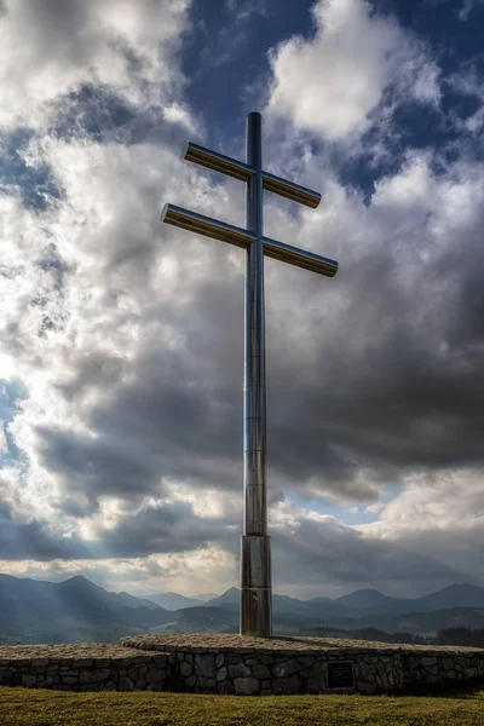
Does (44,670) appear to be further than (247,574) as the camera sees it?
No

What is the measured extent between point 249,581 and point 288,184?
462 inches

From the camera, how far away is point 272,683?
37.8 feet

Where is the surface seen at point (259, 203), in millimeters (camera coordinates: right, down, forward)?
(513, -4653, 18312)

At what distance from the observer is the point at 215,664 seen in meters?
11.8

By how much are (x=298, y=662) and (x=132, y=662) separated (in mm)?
3075

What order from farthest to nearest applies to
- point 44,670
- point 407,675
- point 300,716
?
point 407,675, point 44,670, point 300,716

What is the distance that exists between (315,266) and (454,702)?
1220cm

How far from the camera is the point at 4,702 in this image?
29.5ft

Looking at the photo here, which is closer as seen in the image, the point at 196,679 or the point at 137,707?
the point at 137,707

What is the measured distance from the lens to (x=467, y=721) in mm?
9195

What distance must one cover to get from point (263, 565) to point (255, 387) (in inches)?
174

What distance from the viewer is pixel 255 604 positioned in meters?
14.3

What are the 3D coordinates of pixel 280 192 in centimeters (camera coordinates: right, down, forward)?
(119, -531, 1958)

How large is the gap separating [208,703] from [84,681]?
2.58 metres

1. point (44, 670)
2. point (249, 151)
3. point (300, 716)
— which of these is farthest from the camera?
point (249, 151)

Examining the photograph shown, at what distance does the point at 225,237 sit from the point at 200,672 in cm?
1106

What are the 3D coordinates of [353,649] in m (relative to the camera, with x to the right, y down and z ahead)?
(2.21, 5.65, 12.36)

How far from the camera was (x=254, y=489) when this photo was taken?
15445 millimetres

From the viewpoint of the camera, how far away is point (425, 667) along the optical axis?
534 inches

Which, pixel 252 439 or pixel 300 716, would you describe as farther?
pixel 252 439

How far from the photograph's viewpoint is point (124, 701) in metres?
9.33

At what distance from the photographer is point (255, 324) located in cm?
1692
